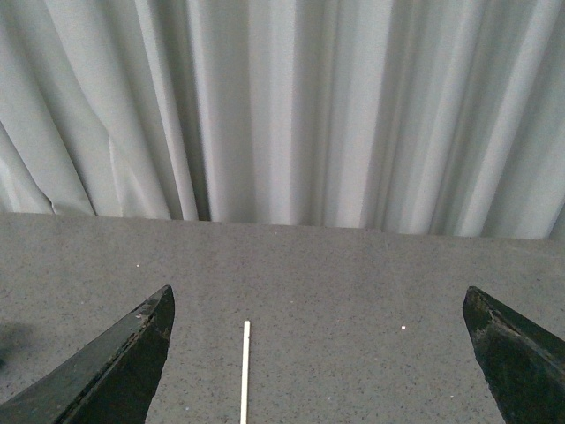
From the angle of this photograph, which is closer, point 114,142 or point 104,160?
point 114,142

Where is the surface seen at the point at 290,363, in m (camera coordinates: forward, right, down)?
(0.411, 0.008, 0.173)

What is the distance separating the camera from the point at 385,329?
1.495 ft

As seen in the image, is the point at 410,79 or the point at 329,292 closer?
the point at 329,292

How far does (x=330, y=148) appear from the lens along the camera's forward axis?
64.2 centimetres

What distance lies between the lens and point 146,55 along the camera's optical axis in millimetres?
548

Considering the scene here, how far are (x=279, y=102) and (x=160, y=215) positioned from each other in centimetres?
31.9

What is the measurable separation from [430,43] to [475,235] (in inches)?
13.73

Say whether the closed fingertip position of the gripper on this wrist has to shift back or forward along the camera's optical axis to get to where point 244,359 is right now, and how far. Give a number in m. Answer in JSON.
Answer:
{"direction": "forward", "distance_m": 0.314}

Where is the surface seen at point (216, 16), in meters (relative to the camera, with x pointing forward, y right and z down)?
(0.519, -0.098, -0.297)

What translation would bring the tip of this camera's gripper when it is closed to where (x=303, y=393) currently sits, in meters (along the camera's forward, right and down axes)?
(0.279, 0.014, 0.170)

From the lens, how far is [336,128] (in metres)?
0.617

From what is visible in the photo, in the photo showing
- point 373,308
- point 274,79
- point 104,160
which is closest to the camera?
point 373,308

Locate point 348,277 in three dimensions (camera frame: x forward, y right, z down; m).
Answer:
(0.541, 0.100, 0.095)

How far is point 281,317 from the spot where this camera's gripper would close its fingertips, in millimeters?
388

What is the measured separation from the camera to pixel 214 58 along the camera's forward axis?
0.542 m

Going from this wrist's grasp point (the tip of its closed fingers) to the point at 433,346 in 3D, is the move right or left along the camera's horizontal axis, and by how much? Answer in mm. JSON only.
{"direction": "right", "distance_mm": 178}

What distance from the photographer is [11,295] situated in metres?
0.504

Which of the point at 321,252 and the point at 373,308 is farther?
the point at 321,252

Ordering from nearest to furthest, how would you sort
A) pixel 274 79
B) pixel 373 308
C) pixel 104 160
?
pixel 373 308, pixel 274 79, pixel 104 160

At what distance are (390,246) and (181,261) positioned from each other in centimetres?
35.7

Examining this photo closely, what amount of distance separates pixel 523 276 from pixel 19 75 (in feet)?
2.779

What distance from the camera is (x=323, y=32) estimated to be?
545mm

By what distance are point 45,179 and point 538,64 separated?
82.6 cm

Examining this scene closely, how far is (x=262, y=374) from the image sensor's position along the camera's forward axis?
0.399 meters

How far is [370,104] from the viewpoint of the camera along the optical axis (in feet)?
1.833

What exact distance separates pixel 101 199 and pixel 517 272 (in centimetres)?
75.6
